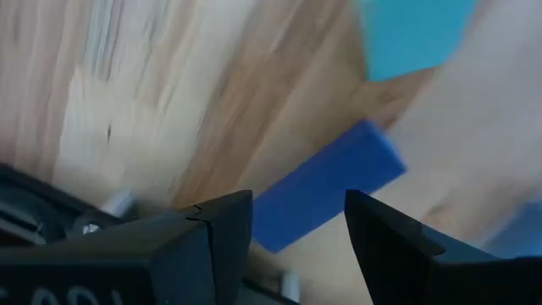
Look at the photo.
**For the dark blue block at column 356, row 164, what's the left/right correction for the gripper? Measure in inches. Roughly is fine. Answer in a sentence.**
Relative to the jaws, the side-to-side position of the dark blue block at column 356, row 164 is 1 inch to the right.

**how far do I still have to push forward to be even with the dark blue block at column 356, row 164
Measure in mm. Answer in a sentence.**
The approach-axis offset between the TCP and the dark blue block at column 356, row 164 is 10 millimeters.

